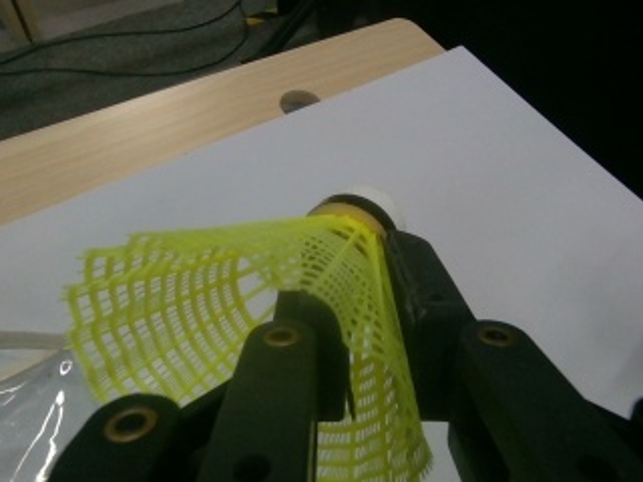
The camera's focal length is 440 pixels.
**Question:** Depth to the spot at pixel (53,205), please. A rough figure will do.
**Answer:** 0.35 m.

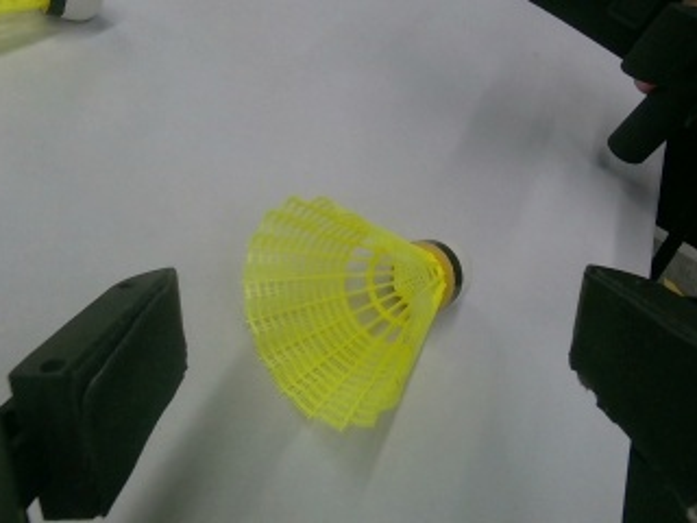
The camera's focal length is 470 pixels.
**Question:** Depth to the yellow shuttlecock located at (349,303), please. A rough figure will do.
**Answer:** 0.17 m.

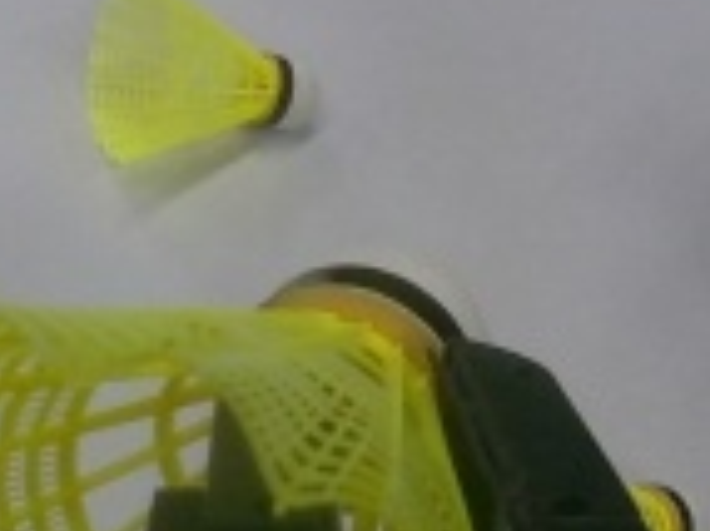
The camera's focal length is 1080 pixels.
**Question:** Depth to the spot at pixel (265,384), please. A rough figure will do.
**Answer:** 0.10 m.

